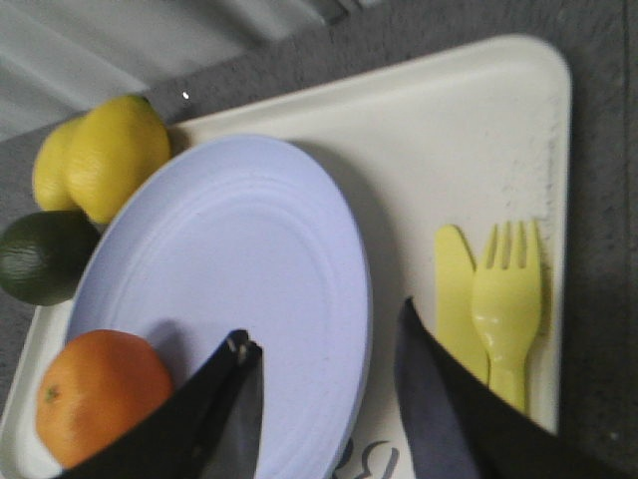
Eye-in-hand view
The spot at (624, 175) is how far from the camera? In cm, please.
approx. 18.8 centimetres
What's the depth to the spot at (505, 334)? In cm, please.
approx. 18.4 centimetres
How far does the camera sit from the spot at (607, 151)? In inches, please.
approx. 7.7 inches
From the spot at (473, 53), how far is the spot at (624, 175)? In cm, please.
approx. 8.6 centimetres
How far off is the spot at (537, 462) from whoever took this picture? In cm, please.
approx. 6.3 centimetres
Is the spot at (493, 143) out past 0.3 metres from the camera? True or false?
false
